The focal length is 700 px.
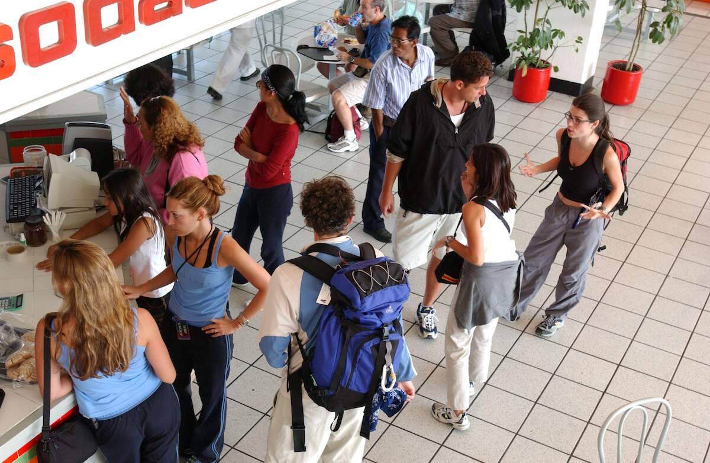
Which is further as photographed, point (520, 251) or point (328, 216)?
point (520, 251)

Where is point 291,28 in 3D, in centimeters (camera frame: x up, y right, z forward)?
(277, -87, 955)

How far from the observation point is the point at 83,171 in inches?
149

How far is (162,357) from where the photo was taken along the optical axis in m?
2.64

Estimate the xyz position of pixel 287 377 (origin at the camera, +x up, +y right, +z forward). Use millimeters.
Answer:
(-576, -265, 2768)

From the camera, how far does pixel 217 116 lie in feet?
23.3

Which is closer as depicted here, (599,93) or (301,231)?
(301,231)

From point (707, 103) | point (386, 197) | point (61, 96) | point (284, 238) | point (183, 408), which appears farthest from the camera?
point (707, 103)

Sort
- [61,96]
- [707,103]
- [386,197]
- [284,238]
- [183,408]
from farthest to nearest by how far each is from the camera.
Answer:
[707,103]
[284,238]
[386,197]
[183,408]
[61,96]

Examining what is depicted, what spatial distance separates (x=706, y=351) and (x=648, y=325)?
0.37 meters

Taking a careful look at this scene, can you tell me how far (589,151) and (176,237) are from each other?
7.63 ft

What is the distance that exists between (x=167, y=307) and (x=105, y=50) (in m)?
1.23

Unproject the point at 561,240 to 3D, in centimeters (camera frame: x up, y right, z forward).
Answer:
(-6, 128, 434)

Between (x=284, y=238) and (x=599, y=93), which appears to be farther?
(x=599, y=93)

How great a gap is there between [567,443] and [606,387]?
1.84ft

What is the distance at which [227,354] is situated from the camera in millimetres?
3121

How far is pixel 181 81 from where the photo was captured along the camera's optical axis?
26.0 feet

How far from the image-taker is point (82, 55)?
2.46 meters

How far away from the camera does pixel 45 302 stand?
3162 mm

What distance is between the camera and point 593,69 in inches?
324

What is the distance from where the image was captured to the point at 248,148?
4195 mm

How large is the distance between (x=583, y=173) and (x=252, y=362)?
2.20m

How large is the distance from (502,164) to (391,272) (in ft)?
3.31
